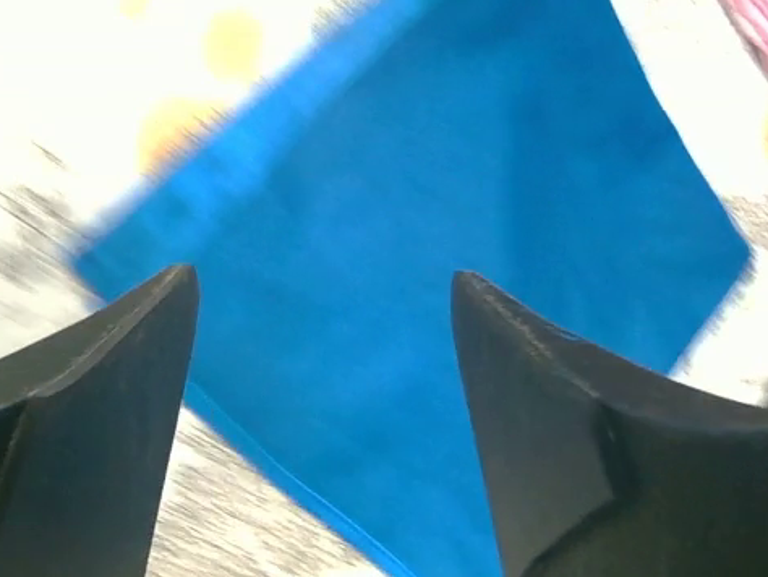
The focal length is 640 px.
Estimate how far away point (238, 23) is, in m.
0.24
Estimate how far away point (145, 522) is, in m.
0.11
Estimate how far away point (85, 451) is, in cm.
8.4
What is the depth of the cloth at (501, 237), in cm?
30.1
